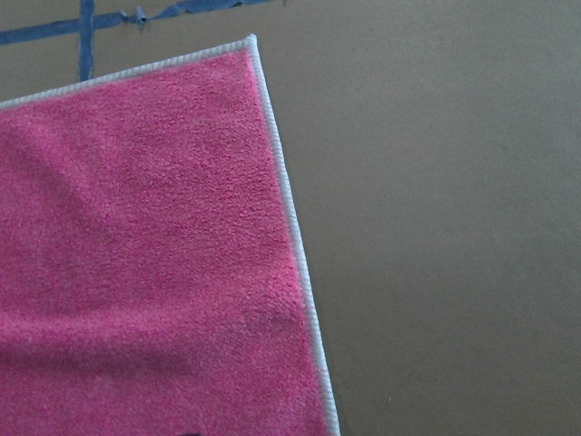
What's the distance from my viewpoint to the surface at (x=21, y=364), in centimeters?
22.0
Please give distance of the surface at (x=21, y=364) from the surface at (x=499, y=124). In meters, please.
0.284
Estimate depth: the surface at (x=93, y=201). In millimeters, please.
237
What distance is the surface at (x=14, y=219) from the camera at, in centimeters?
24.1
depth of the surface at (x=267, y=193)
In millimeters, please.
228
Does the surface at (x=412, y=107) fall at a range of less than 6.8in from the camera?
Nope
